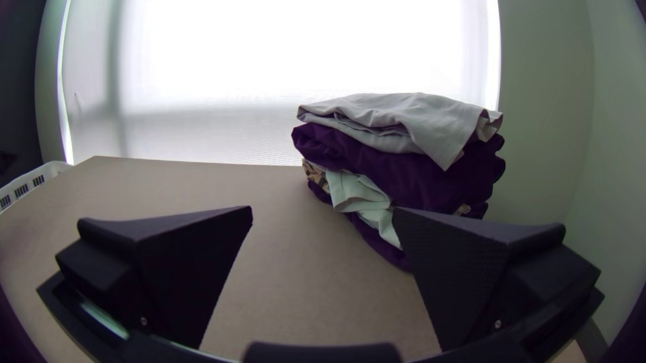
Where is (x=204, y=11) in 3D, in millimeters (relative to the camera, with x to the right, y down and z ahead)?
(-355, -424, 524)

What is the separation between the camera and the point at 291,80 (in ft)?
1.979

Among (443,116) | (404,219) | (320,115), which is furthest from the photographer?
(320,115)

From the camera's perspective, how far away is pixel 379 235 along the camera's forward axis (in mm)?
286

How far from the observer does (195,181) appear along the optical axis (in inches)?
18.31

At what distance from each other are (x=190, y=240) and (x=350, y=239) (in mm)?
275

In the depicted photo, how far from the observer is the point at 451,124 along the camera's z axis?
0.217 m

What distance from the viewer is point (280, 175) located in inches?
20.45

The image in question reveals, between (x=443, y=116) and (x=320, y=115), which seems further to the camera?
(x=320, y=115)

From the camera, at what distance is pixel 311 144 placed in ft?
1.245

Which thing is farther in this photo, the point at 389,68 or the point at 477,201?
the point at 389,68

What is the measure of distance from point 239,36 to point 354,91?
0.361 m

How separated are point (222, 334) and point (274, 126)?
1.806 feet

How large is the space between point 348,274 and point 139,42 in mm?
889

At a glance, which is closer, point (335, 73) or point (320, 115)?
point (320, 115)

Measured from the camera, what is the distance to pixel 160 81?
0.582 m

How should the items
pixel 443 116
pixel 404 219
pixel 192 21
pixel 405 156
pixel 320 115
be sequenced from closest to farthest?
pixel 404 219, pixel 443 116, pixel 405 156, pixel 320 115, pixel 192 21

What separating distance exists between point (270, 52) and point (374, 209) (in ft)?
1.626

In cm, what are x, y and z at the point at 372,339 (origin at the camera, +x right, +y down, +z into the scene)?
(4.4, 16.7, 15.4)

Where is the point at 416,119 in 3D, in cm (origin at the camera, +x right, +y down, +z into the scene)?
(10.0, -3.7, 23.4)

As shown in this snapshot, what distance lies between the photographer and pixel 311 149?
0.370 m

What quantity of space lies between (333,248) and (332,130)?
0.170 metres

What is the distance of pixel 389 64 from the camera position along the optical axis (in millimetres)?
597
